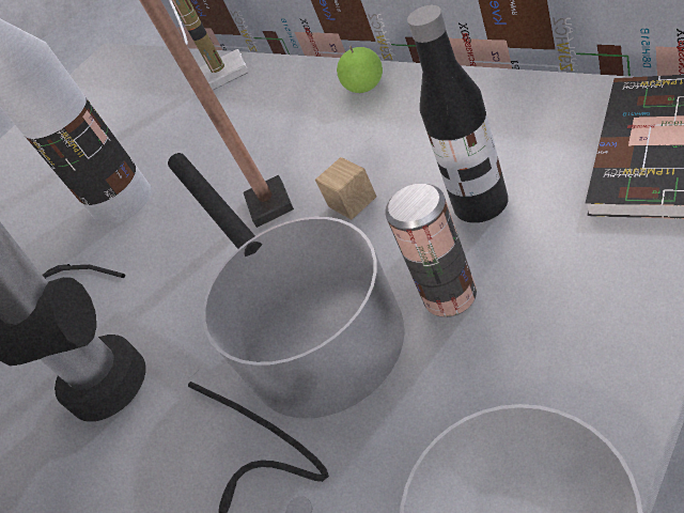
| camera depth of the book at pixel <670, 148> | 72.1 centimetres |
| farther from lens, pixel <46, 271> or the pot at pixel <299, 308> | pixel <46, 271> |
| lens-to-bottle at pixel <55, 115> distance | 88.1 centimetres |
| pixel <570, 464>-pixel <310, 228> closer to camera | pixel <570, 464> |
